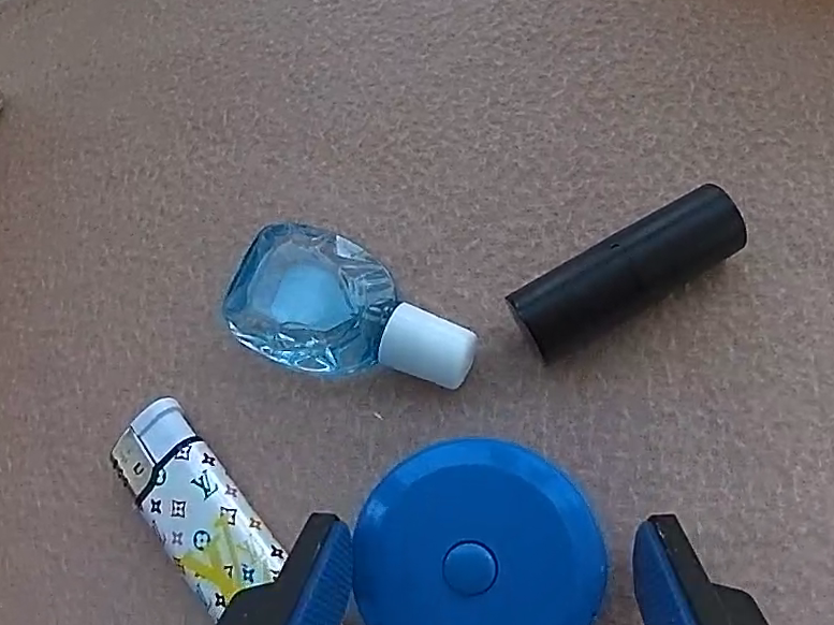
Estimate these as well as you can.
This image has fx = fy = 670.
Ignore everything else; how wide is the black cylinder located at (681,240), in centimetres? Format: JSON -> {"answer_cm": 1.6}
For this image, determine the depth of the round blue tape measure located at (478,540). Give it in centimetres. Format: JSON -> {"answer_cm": 11.8}
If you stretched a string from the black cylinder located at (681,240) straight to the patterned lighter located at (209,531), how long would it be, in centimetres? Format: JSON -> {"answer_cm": 11.6}
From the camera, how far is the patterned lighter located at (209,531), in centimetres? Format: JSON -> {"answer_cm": 13.0}
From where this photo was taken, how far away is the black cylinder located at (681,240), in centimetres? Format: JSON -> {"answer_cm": 13.0}
